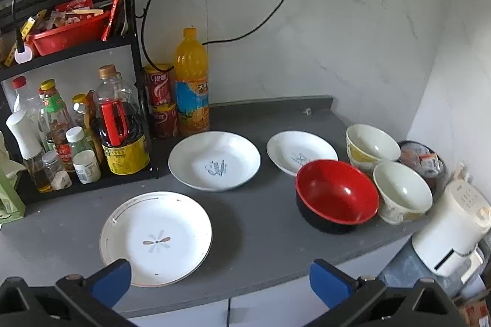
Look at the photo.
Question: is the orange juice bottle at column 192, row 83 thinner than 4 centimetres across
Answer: no

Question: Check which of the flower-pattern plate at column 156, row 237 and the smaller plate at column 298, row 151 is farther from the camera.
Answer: the smaller plate

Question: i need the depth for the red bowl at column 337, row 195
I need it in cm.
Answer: 54.3 centimetres

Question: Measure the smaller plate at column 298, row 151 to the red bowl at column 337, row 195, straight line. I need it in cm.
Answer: 18.3 centimetres

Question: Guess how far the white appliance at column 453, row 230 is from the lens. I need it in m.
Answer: 0.584 metres

